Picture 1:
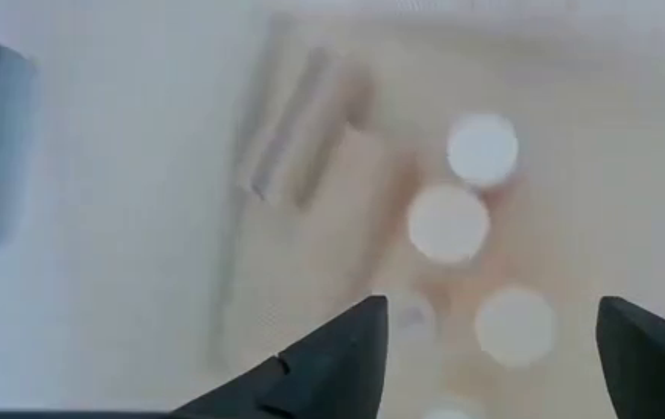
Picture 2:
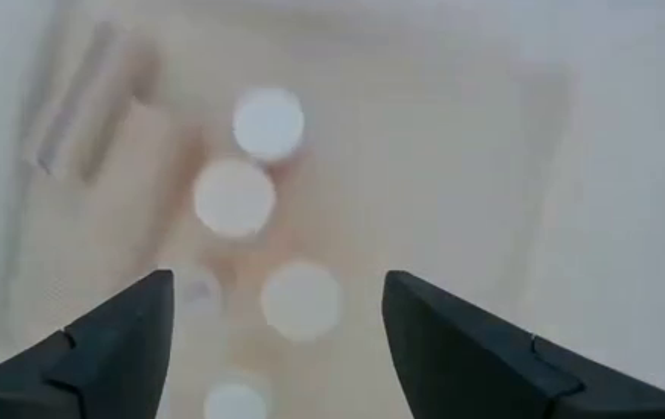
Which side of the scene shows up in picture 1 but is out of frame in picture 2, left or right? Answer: Left.
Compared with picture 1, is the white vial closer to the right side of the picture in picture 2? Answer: No.
